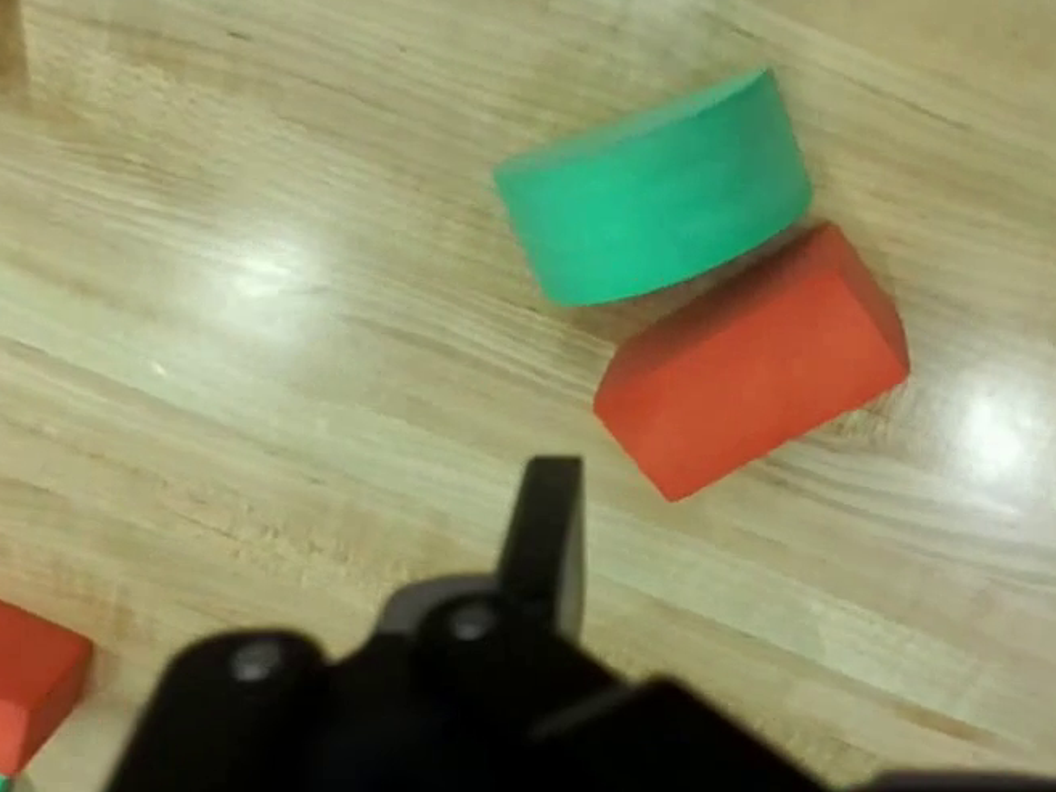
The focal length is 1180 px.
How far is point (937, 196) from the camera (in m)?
0.32
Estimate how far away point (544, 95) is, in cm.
31.9
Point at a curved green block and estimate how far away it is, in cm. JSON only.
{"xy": [666, 195], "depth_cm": 28.5}
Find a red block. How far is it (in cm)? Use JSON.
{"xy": [762, 373], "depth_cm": 30.5}
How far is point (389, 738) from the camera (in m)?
0.11
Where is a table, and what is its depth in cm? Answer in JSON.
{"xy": [338, 434], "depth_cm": 37.0}
